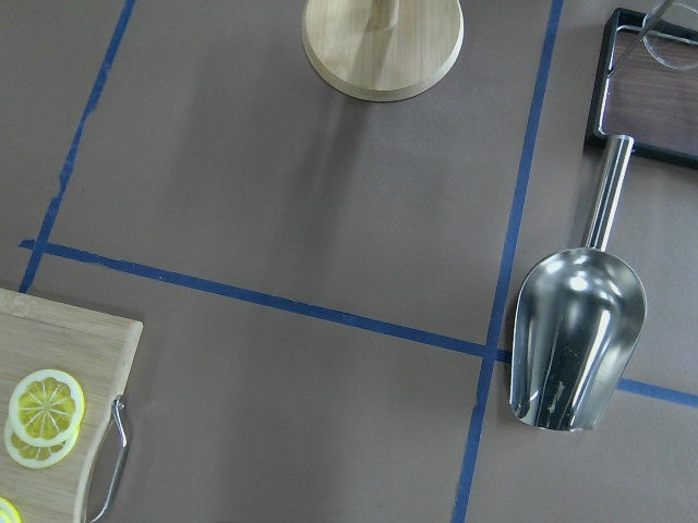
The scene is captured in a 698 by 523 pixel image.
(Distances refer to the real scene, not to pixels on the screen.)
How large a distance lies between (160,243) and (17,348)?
141 mm

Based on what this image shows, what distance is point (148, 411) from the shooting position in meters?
0.415

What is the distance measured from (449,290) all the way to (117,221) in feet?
0.977

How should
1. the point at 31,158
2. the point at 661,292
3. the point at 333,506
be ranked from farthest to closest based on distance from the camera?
the point at 31,158
the point at 661,292
the point at 333,506

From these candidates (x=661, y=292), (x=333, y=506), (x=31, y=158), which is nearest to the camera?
(x=333, y=506)

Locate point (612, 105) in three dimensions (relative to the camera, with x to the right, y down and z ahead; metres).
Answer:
(0.236, -0.140, 0.453)

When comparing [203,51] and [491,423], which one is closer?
[491,423]

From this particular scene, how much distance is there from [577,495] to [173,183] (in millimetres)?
428

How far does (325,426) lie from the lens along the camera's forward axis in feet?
1.351

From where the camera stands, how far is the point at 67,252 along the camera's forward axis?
441mm

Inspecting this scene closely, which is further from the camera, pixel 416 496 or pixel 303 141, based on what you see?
pixel 303 141

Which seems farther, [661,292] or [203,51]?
[203,51]

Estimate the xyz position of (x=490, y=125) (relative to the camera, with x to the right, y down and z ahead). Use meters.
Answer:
(0.127, -0.122, 0.460)

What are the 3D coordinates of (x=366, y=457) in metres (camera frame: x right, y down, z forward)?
(0.013, 0.159, 0.407)

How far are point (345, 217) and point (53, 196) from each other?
26.2 centimetres

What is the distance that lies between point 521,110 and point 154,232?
0.349 m

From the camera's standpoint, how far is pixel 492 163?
453 millimetres

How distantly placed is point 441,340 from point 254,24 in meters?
0.342

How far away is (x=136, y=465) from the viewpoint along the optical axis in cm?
40.7

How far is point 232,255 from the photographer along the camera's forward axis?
439 mm

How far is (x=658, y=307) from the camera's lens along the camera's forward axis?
0.427 metres

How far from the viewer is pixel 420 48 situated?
46.3cm

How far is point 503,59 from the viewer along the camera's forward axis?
472 millimetres
